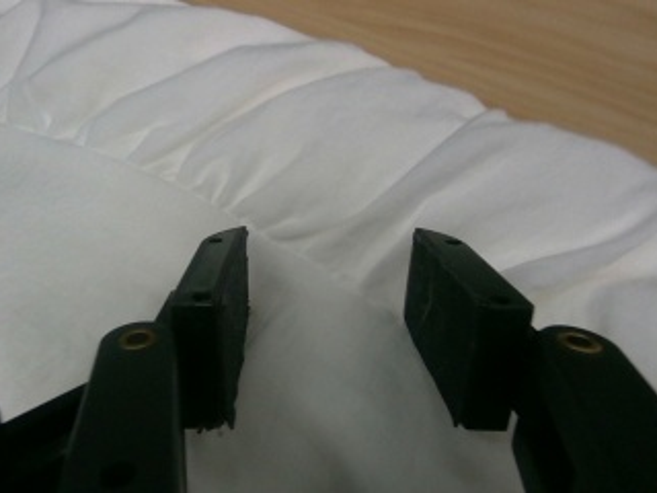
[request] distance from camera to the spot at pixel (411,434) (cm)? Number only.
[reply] 10.4
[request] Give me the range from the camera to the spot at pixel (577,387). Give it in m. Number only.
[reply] 0.064
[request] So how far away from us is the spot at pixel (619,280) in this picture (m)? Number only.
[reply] 0.142
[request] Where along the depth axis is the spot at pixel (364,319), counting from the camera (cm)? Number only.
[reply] 14.1
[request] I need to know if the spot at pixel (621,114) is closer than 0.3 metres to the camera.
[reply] yes
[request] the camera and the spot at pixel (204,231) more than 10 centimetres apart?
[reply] yes
